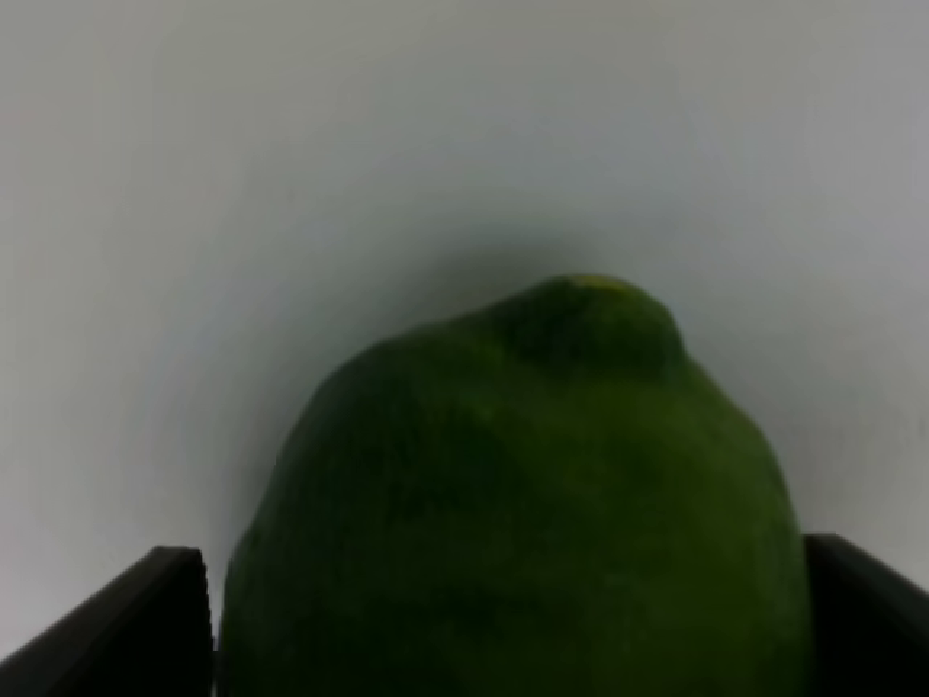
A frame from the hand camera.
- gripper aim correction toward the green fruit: right: 1 mm and up: 30 mm
